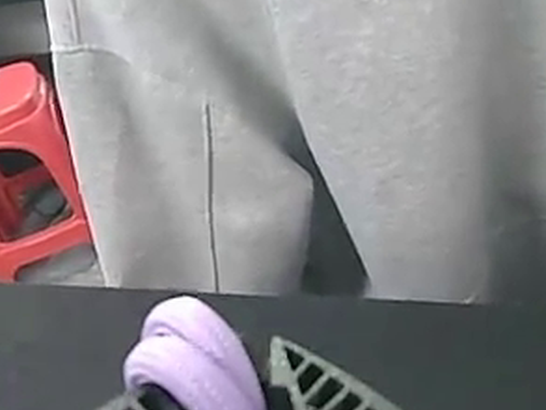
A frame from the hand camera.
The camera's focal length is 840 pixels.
The actual distance between the spot at (526, 27) and the spot at (364, 170) is close to 16.0 cm.
The estimated depth of the spot at (136, 95) from the camera is 68.2 cm.
The spot at (237, 194) appears at a camera distance of 70.6 cm.
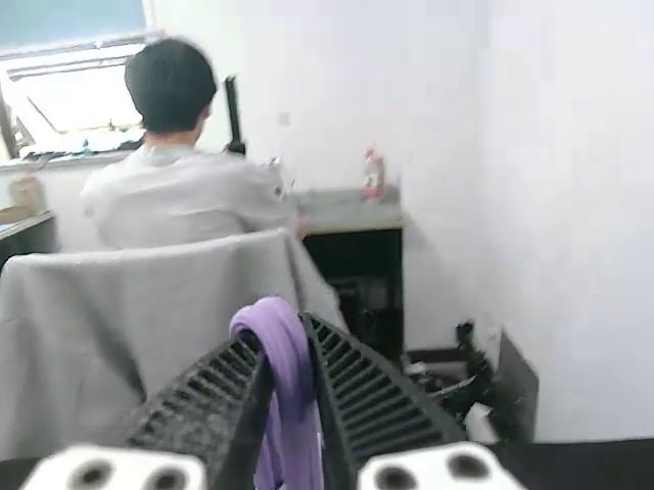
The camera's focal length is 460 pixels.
The actual distance between the spot at (413, 311) and the spot at (279, 159) is close to 87.3 cm.
The estimated depth of the spot at (413, 311) from the camera is 190.2 cm.
The spot at (471, 138) appears at a camera distance of 165.3 cm.
